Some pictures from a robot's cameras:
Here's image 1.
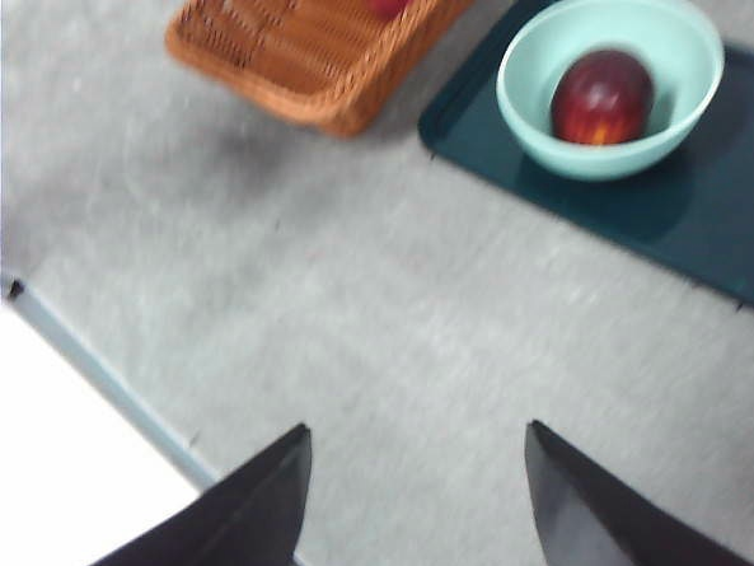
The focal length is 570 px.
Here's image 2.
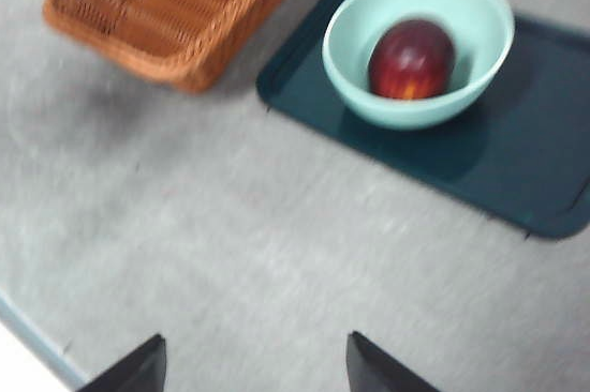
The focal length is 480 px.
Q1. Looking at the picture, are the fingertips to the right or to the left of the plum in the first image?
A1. Left

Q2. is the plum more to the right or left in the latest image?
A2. Right

